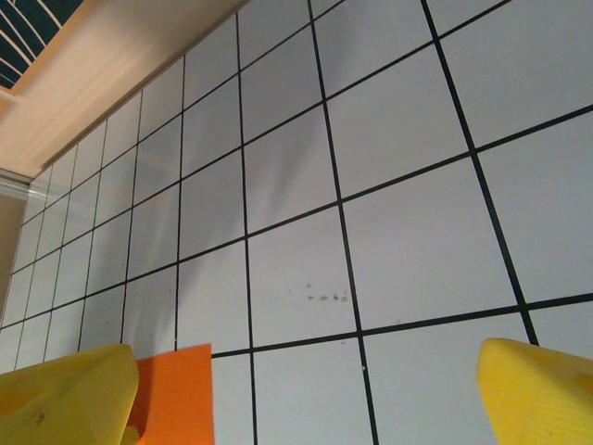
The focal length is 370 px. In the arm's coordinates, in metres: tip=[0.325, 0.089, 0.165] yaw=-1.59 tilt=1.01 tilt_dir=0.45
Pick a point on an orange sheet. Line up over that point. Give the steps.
Orange sheet: pixel (171, 410)
Going straight down, the gripper lands at: (460, 367)
Offset right in the image ≈ -0.260 m
Offset up in the image ≈ -0.030 m
Image right, in the arm's axes = (cos(yaw), sin(yaw)) = (cos(-1.59), sin(-1.59)) = (-0.019, -1.000)
Image up, in the arm's axes = (-sin(yaw), cos(yaw)) = (1.000, -0.019)
Move = offset right × image right + offset up × image up = -0.260 × (-0.019, -1.000) + (-0.030) × (1.000, -0.019) = (-0.025, 0.261) m
Goal = tip + move = (0.325, 0.089) + (-0.025, 0.261) = (0.300, 0.350) m
Distance to move = √((-0.025)² + 0.261²) = 0.262 m
Lined up to begin with (within 0.02 m)? 0.262 ≥ 0.02, so no
